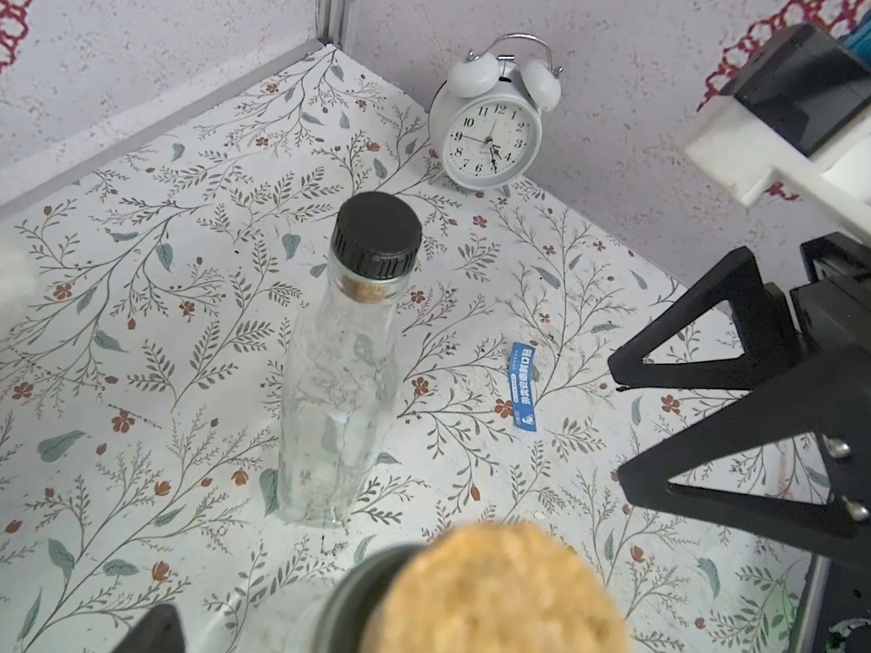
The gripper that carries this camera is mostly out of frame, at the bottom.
Q1. The blue label at (x=522, y=353) sideways from the fingers: how far? [m] Format: JSON Use signs: + is right.
A1. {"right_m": 0.144}

Q2. quick check: the bottle at (x=340, y=375) left or right of the tool tip
Format: JSON
A2. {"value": "left"}

Q3. How far must the end effector move forward until its tips are level with the bottle at (x=340, y=375)? [m] Format: JSON
A3. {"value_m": 0.123}

